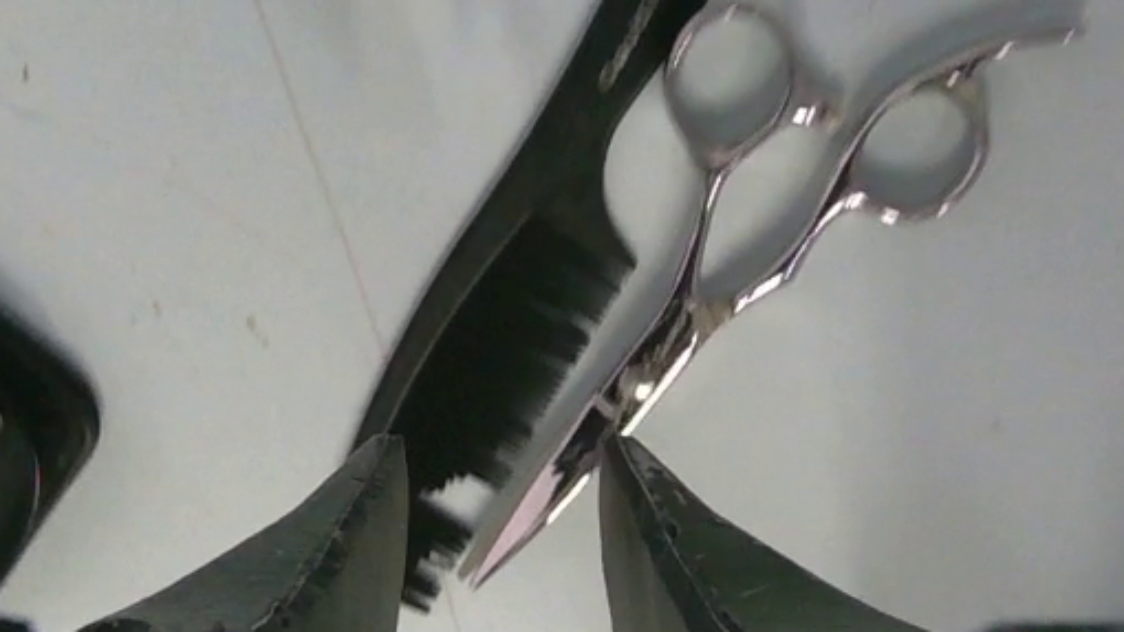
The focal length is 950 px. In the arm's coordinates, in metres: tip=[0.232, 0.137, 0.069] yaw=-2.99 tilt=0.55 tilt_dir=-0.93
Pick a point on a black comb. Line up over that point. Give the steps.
Black comb: pixel (541, 260)
Going straight down, the gripper lands at: (578, 326)
Error right in the picture: about -0.008 m
Error up in the picture: about 0.014 m
Picture right, in the arm's axes = (cos(yaw), sin(yaw)) = (cos(-2.99), sin(-2.99)) = (-0.989, -0.151)
Picture up, in the arm's axes = (-sin(yaw), cos(yaw)) = (0.151, -0.989)
Move = error right * picture right + error up * picture up = -0.008 * (-0.989, -0.151) + 0.014 * (0.151, -0.989) = (0.010, -0.013) m
Goal = tip + move = (0.232, 0.137) + (0.010, -0.013) = (0.242, 0.124) m
Length of the move = sqrt(0.010^2 + (-0.013)^2) = 0.016 m
Lined up before moving (within 0.02 m)? 0.016 < 0.02, so yes
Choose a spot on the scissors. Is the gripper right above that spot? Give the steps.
Scissors: pixel (721, 139)
Going straight down, the gripper lands at: (578, 326)
Error right in the picture: about 0.025 m
Error up in the picture: about 0.041 m
Picture right, in the arm's axes = (cos(yaw), sin(yaw)) = (cos(-2.99), sin(-2.99)) = (-0.989, -0.151)
Picture up, in the arm's axes = (-sin(yaw), cos(yaw)) = (0.151, -0.989)
Move = error right * picture right + error up * picture up = 0.025 * (-0.989, -0.151) + 0.041 * (0.151, -0.989) = (-0.019, -0.044) m
Goal = tip + move = (0.232, 0.137) + (-0.019, -0.044) = (0.213, 0.093) m
Length of the move = sqrt((-0.019)^2 + (-0.044)^2) = 0.048 m
Lined up (within 0.02 m)? 0.048 >= 0.02, so no
